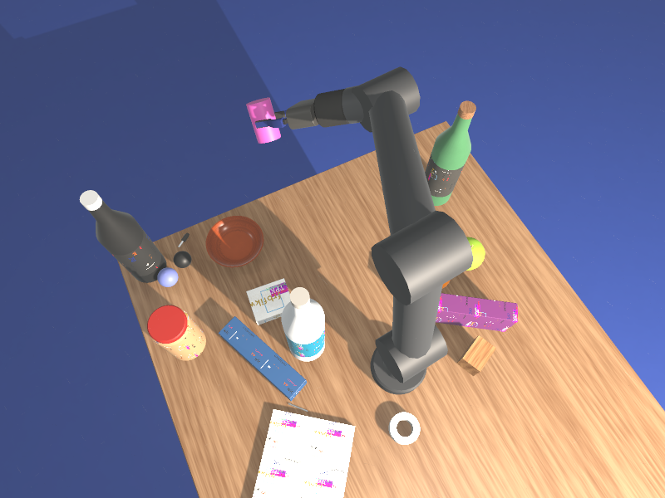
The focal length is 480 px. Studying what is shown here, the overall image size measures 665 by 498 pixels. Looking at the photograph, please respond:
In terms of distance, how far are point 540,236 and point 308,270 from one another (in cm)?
142.9

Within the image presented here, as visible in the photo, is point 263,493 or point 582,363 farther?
point 582,363

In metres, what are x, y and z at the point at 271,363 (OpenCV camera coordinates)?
(-0.121, 0.227, 0.946)

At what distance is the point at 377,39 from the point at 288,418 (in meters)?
2.26

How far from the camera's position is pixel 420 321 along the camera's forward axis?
667 mm

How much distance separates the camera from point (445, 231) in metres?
0.56

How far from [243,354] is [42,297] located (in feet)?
4.71

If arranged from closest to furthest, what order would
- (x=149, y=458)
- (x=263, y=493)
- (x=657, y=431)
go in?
(x=263, y=493)
(x=657, y=431)
(x=149, y=458)

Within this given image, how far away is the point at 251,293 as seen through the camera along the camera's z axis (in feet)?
3.34

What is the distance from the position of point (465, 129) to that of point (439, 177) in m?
0.14

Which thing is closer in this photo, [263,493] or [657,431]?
[263,493]

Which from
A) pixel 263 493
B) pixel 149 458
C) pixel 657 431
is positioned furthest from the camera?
pixel 149 458

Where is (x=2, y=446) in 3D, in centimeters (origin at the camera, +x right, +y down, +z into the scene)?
(-119.7, 71.8, 172.7)

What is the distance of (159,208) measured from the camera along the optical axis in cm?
214.8

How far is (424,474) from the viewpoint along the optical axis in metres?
0.90

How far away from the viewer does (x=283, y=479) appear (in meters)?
0.88

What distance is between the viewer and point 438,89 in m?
2.46

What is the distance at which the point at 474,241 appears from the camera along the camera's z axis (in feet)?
3.38

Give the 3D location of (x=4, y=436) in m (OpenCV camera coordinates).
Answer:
(-1.199, 0.685, 1.743)

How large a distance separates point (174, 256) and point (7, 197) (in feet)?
5.27

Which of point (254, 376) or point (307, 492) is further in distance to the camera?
point (254, 376)

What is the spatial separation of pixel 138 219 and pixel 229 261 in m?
1.24

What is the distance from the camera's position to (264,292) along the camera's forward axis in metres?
1.02
